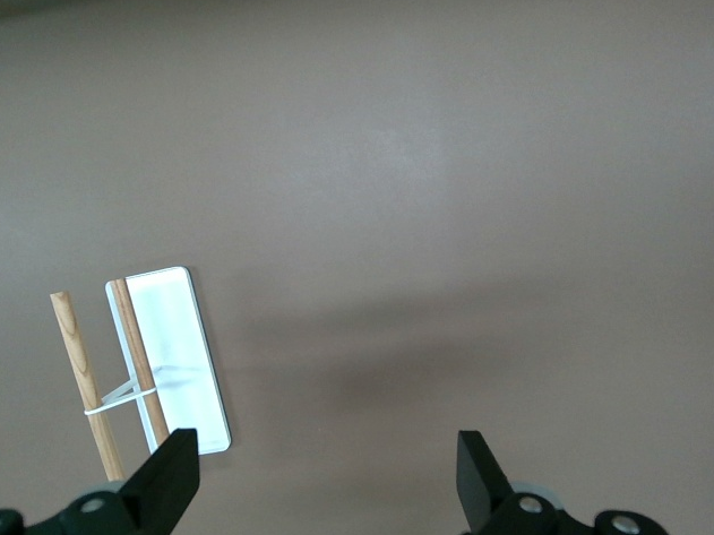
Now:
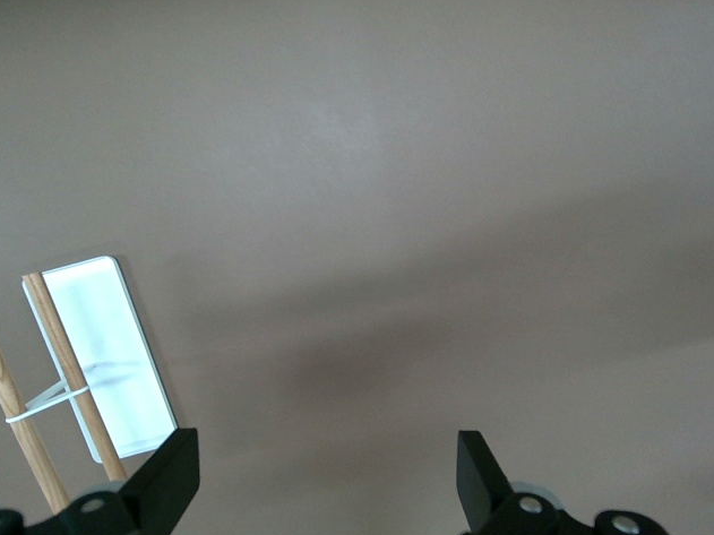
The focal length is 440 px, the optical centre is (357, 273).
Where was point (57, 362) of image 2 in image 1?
[130, 362]
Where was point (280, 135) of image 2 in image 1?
[348, 161]
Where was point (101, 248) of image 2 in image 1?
[176, 258]
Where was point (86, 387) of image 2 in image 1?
[154, 388]
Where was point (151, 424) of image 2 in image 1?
[206, 429]
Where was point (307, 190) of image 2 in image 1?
[370, 215]
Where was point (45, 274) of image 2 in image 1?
[127, 280]
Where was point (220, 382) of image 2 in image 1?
[273, 395]
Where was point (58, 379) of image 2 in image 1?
[128, 378]
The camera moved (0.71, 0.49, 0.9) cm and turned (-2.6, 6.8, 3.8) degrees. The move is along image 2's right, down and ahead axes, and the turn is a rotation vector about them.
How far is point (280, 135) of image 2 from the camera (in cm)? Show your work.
Match in image 1: (348, 161)
Lens distortion: small
Without the rotation = (348, 161) rotated by (2.6, -6.8, -3.8) degrees = (287, 141)
Shift in x = 287 - 280 = 7 px, too small to triangulate
Estimated depth ≈ 47.8 cm
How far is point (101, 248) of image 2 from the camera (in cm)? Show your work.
Match in image 1: (176, 258)
Lens distortion: small
Without the rotation = (176, 258) rotated by (2.6, -6.8, -3.8) degrees = (110, 251)
Shift in x = 110 - 101 = 9 px, too small to triangulate
Estimated depth ≈ 48.9 cm
